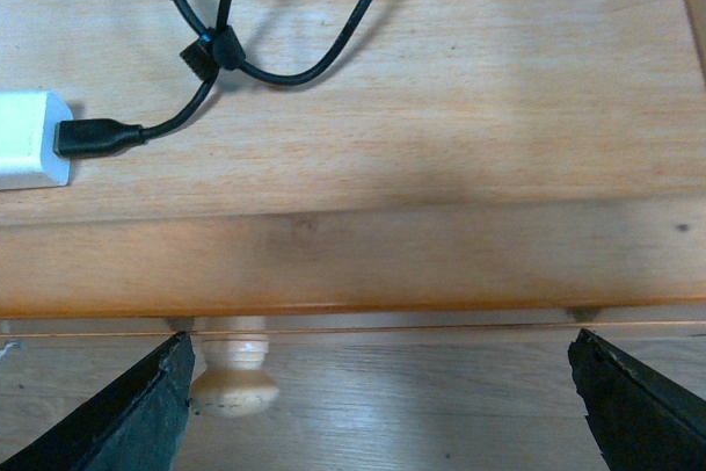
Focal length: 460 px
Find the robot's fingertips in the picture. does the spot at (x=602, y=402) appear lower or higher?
In the picture, the spot at (x=602, y=402) appears lower than the robot's fingertips.
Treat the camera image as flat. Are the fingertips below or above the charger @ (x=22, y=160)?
In the camera image, the fingertips are below the charger @ (x=22, y=160).
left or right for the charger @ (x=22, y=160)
Confirmed: left.
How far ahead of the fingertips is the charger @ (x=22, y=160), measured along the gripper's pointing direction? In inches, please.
Looks like 2.8 inches.
